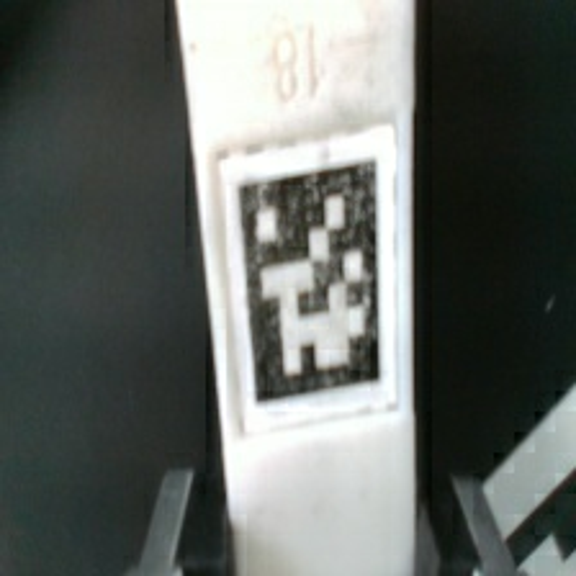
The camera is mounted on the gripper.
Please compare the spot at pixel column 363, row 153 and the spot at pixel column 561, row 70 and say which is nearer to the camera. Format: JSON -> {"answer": "spot at pixel column 363, row 153"}
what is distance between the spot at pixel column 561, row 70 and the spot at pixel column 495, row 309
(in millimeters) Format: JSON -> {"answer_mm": 32}
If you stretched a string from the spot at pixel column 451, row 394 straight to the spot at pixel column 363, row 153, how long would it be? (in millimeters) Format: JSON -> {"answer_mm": 55}
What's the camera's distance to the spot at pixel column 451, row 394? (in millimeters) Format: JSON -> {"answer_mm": 100}
